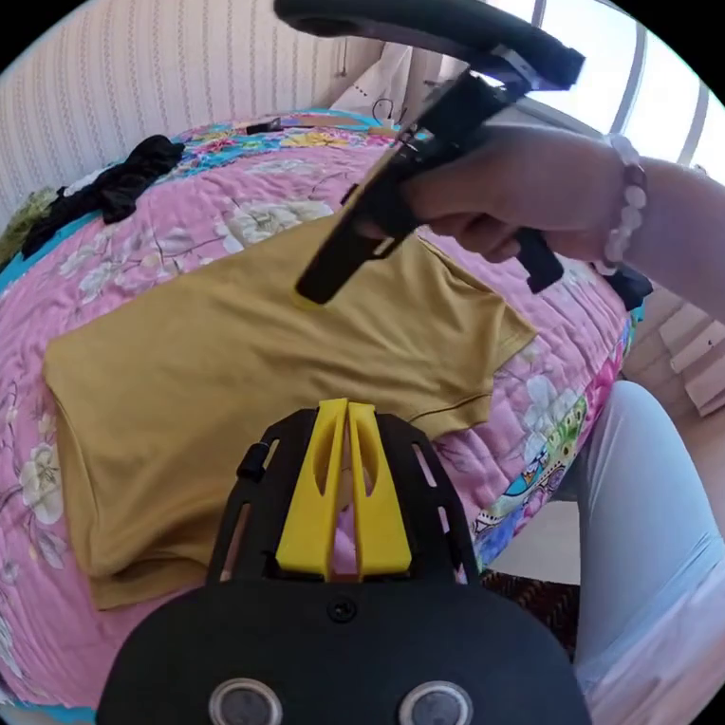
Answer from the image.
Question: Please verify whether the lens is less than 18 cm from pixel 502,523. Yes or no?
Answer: No

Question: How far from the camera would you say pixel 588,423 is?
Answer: About 32.8 cm.

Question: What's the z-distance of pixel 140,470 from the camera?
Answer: Looks like 16.9 cm.

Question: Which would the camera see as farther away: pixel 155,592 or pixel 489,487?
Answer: Pixel 489,487 is the farther one.

